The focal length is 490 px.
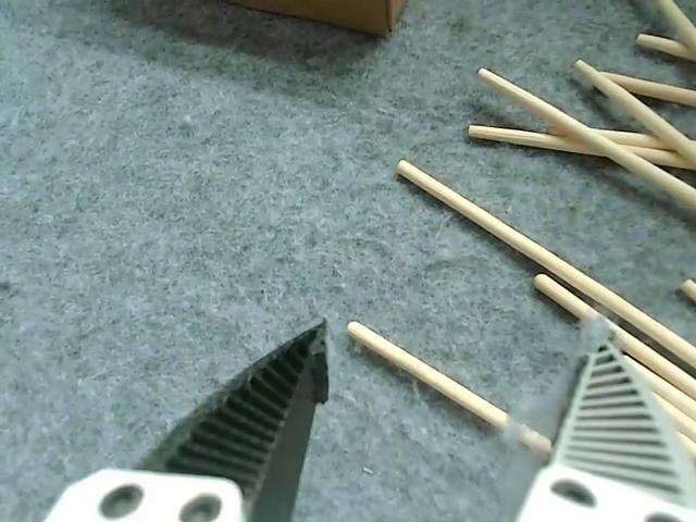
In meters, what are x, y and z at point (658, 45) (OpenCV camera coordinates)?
(0.128, -0.089, 0.202)

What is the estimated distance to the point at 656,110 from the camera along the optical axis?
197mm

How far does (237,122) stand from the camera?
22.0 cm

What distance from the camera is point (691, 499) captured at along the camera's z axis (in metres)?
0.072

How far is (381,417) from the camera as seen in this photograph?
173mm

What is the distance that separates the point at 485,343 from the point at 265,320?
0.270 feet

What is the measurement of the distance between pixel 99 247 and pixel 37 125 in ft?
0.251

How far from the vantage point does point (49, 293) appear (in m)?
0.203

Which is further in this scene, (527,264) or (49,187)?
(49,187)

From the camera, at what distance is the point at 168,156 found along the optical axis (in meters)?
0.219

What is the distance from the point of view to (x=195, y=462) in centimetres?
8.3

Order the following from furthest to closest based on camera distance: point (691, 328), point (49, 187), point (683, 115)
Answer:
point (49, 187) → point (683, 115) → point (691, 328)

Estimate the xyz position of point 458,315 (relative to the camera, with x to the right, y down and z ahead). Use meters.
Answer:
(0.041, 0.020, 0.181)

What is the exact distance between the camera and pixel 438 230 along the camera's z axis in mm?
192

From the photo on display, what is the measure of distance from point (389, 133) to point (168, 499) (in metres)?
0.169

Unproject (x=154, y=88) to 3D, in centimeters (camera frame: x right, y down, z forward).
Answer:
(-9.1, -8.1, 23.2)

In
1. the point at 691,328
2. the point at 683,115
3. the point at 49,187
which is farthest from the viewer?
the point at 49,187

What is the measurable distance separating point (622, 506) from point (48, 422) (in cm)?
19.3

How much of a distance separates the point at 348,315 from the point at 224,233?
6.3 centimetres

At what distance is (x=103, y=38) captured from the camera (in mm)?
246

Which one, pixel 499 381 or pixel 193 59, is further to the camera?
pixel 193 59

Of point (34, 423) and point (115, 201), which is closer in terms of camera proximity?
point (34, 423)

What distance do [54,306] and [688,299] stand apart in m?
0.241
